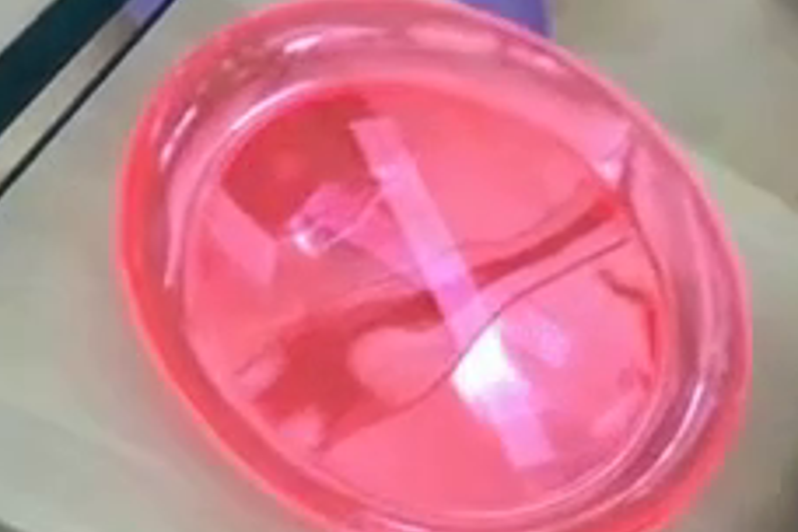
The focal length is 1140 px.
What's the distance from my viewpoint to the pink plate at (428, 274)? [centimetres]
28.1 centimetres
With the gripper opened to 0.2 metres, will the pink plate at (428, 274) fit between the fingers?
Yes
